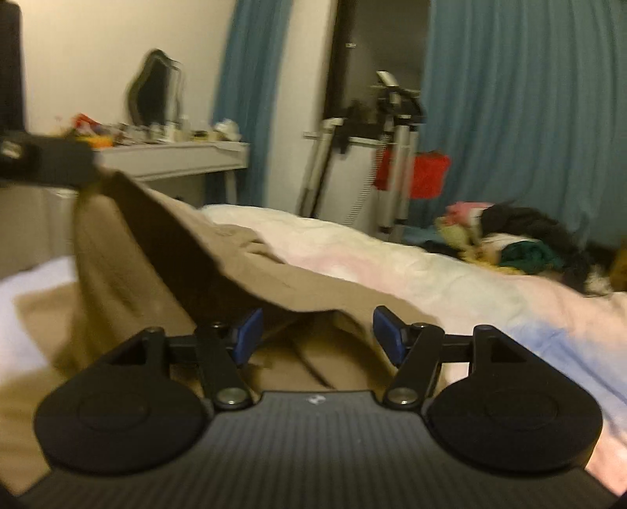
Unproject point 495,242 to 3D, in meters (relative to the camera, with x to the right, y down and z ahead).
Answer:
(0.693, -0.036, 0.987)

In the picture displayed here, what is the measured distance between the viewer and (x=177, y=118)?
1.48m

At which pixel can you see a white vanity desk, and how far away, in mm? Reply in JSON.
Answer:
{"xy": [172, 156], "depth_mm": 1171}

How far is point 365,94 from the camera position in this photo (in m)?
1.55

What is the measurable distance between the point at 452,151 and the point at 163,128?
1609mm

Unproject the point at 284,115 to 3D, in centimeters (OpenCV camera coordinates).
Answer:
(-21.3, -85.3, 167.1)

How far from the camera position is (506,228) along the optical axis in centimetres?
102.4

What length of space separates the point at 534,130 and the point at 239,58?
1788 mm

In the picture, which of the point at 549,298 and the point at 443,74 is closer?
the point at 549,298

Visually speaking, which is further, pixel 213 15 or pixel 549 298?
pixel 213 15

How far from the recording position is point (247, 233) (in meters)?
0.45

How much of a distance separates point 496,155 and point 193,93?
180.9cm

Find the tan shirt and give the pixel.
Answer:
(220, 274)

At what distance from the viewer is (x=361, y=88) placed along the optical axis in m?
1.54

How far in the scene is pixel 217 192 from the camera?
1.80 metres

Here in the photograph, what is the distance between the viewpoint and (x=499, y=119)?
1156 mm

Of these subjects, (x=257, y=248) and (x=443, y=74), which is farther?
(x=443, y=74)

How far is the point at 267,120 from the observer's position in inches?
65.08

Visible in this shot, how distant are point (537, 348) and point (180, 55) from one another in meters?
2.00
